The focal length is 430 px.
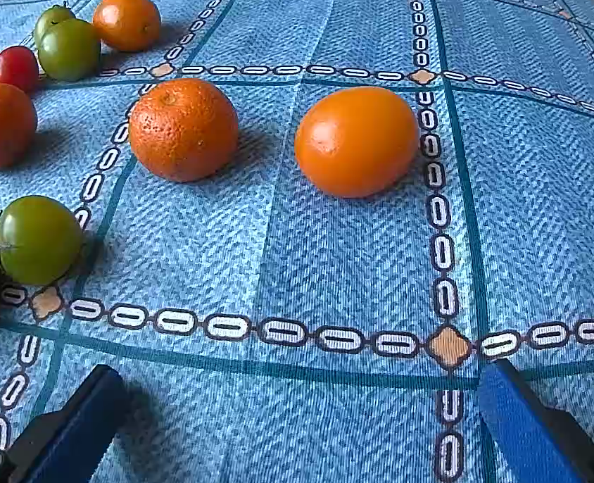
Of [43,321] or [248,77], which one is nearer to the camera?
[43,321]

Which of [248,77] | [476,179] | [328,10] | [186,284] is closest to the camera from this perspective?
[186,284]

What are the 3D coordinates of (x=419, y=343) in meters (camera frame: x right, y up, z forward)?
(0.034, -0.028, 0.116)

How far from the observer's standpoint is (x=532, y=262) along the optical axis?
126mm

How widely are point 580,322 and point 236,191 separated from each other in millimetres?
122

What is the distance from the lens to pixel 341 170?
0.131m

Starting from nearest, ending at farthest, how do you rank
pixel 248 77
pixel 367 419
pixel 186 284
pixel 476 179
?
pixel 367 419 → pixel 186 284 → pixel 476 179 → pixel 248 77

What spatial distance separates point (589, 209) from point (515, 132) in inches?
1.81

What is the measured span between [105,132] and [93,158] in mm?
16

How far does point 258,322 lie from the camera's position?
120 millimetres

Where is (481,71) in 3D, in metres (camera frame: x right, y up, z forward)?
(0.091, 0.085, 0.191)

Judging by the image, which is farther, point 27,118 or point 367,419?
point 27,118

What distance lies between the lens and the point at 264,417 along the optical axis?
0.105 metres

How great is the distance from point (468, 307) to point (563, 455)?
6.2 cm

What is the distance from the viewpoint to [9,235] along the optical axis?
112 mm

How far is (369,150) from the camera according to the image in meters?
0.128

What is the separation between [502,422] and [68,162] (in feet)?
0.581

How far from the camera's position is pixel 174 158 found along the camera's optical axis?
136 mm

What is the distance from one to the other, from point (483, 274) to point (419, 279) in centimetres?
2.1

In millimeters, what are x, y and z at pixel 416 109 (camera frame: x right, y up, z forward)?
(51, 56, 175)

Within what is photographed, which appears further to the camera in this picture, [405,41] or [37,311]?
[405,41]

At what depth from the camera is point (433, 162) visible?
156 mm

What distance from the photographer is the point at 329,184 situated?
0.136 meters
